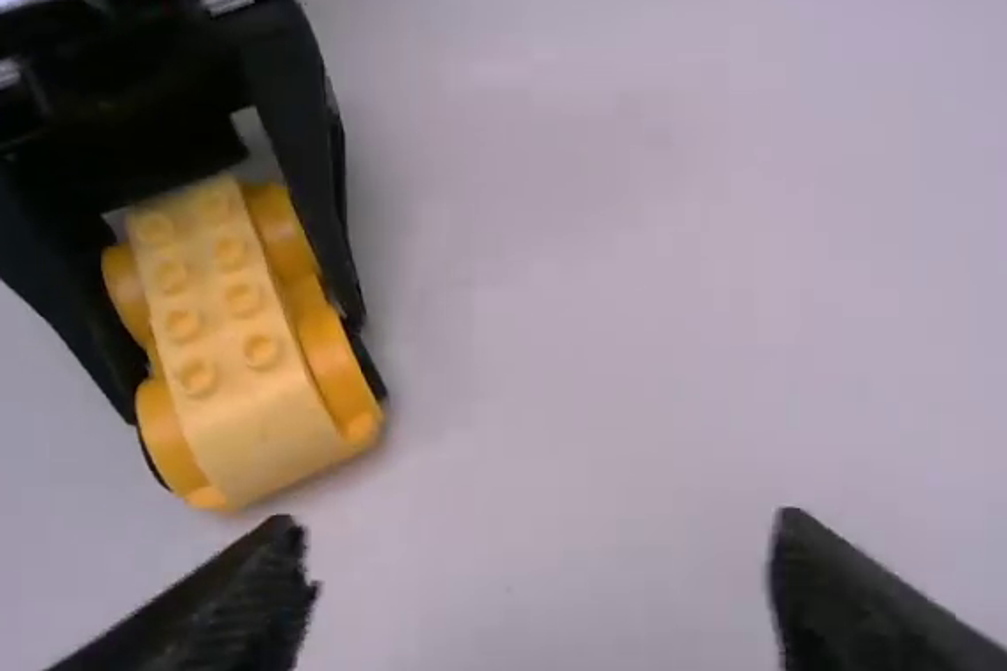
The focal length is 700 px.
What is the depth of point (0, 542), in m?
0.190
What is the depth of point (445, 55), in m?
0.277
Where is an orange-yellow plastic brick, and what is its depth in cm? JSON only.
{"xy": [257, 399], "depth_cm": 17.5}
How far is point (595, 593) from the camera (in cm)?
18.4
